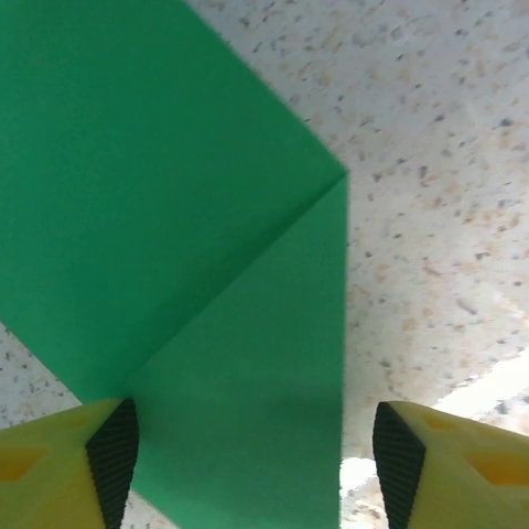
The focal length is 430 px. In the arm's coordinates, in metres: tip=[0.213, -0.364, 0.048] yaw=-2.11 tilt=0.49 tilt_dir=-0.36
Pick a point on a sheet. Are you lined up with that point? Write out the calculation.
Sheet: pixel (117, 187)
Going straight down, the gripper lands at: (266, 378)
Offset right in the picture ≈ -0.042 m
Offset up in the picture ≈ 0.056 m
Picture right, in the arm's axes = (cos(yaw), sin(yaw)) = (cos(-2.11), sin(-2.11)) = (-0.513, -0.858)
Picture up, in the arm's axes = (-sin(yaw), cos(yaw)) = (0.858, -0.513)
Move = offset right · picture right + offset up · picture up = -0.042 · (-0.513, -0.858) + 0.056 · (0.858, -0.513) = (0.070, 0.007) m
Goal = tip + move = (0.213, -0.364) + (0.070, 0.007) = (0.283, -0.357) m
Distance to move = √(0.070² + 0.007²) = 0.070 m
Lined up (within 0.02 m)? 0.070 ≥ 0.02, so no
